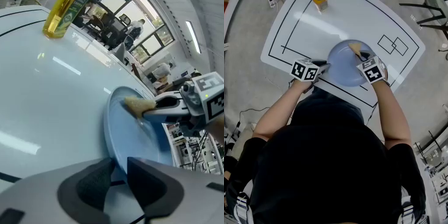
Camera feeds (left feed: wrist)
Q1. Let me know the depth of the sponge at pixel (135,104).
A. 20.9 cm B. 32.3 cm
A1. A

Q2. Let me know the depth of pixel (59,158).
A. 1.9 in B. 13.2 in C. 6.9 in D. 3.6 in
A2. D

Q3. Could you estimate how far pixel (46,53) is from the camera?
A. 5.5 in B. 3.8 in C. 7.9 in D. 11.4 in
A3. A

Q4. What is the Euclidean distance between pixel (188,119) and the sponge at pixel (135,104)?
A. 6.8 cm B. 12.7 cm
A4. B

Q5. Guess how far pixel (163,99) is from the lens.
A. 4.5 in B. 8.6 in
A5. B

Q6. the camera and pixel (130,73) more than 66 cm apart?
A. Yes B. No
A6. B

